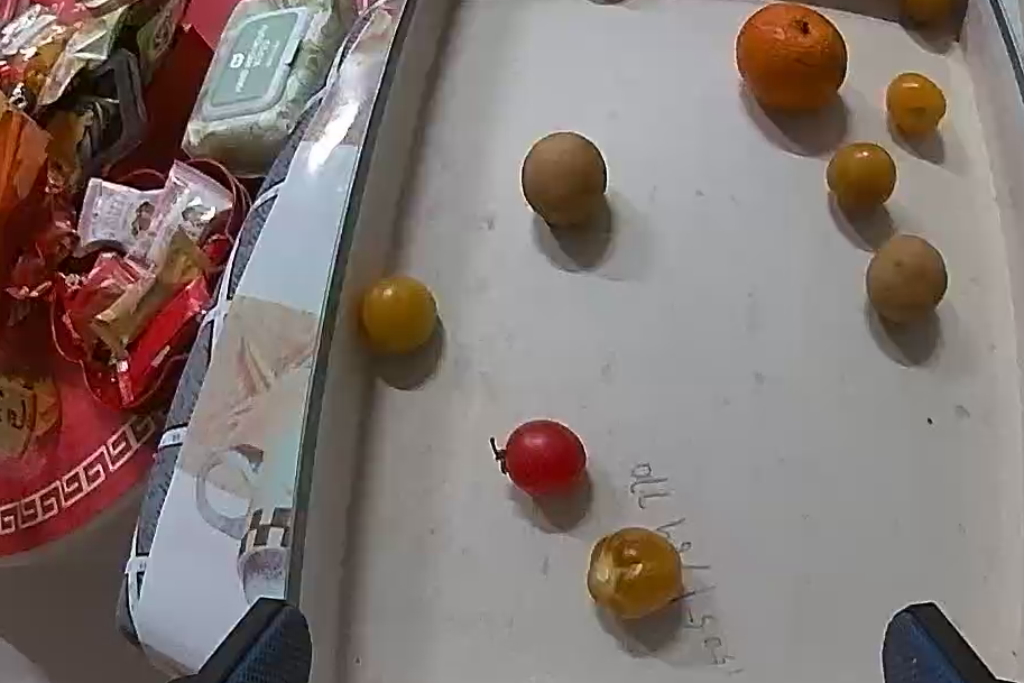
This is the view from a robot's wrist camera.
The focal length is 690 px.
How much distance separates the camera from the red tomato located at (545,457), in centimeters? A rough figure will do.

17 cm

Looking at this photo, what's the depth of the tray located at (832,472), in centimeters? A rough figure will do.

19 cm

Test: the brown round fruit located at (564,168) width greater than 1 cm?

Yes

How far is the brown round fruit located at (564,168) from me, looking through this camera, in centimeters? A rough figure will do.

18 cm

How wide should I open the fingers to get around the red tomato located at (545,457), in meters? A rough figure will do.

0.02 m

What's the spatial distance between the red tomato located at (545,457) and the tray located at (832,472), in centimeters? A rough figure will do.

8 cm

